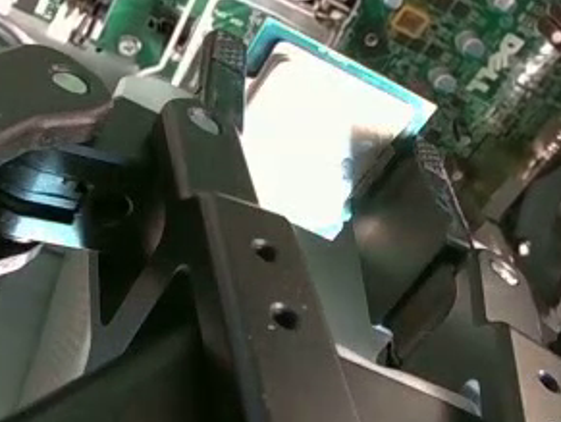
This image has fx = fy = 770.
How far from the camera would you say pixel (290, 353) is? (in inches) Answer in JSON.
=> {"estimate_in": 3.0}
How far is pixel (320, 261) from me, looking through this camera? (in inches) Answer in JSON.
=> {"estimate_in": 10.7}
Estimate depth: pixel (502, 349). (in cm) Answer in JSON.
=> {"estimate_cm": 10.2}
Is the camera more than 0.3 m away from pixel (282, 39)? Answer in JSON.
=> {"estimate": false}
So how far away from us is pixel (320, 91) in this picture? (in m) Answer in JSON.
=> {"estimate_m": 0.143}
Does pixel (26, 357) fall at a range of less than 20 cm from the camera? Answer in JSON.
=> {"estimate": false}
